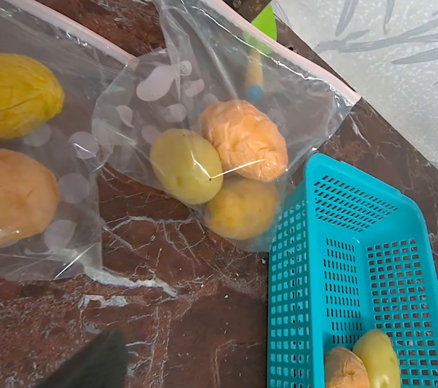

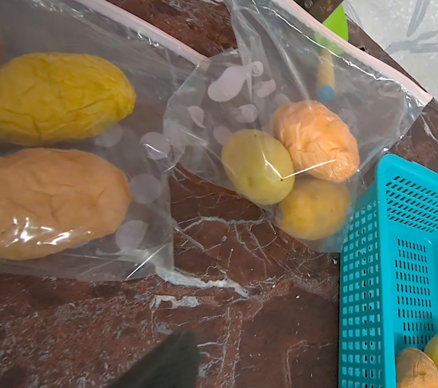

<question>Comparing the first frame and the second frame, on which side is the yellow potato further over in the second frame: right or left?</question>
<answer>right</answer>
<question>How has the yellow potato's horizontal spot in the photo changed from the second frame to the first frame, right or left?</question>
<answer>left</answer>
